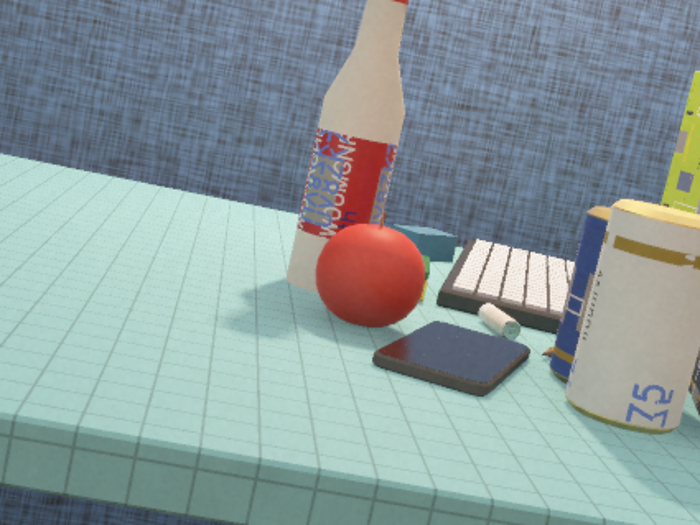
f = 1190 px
1. what is distance of the can at 646,316 to the camera
In centimetres, please.
Its depth is about 64.2 centimeters.
2. For this image, is the point at 562,267 less than 53 centimeters away from the camera? True or false?
False.
3. Tell me how far into the scene the bottle at 354,132 sits, measured from the camera. In centimetres, please.
83.5 centimeters.
4. From where the camera stands, is the battery at 499,321 or the phone at 453,357 closer?
It's the phone.
5. depth from camera for the point at 681,190
In centimetres, please.
Roughly 105.3 centimeters from the viewpoint.
6. How far away does the point at 374,303 sit from the point where this was shot in centimetres?
Its depth is about 74.3 centimeters.
7. Depth of the point at 638,318 from the viewer in centimetres?
Close to 64.3 centimeters.
8. The point at 554,473 — depth in centimetres?
Approximately 54.8 centimeters.
